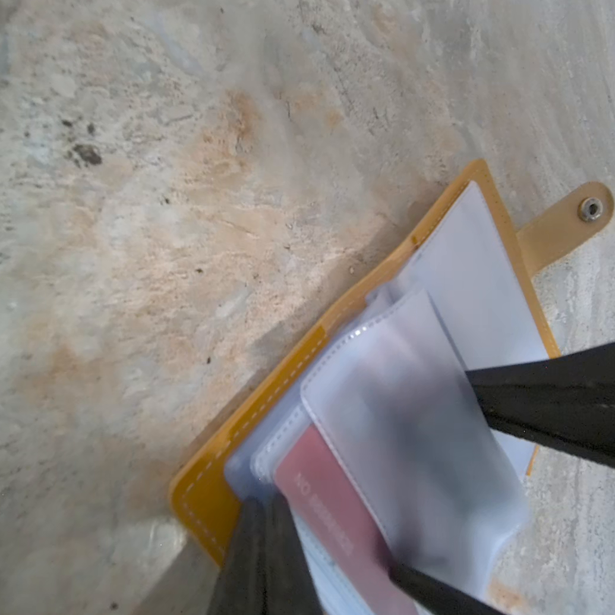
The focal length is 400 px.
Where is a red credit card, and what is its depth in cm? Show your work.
Position in the image: (316, 487)
Opposite edges: (326, 549), (373, 519)
Apparent size = √((373 − 326)² + (549 − 519)²) = 56 px
True size ≈ 1.4 cm
Distance from the camera = focal length × true size / apparent size = 400 × 1.4 / 56 = 10.0 cm
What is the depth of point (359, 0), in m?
0.146
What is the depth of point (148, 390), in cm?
9.2
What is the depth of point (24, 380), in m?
0.080
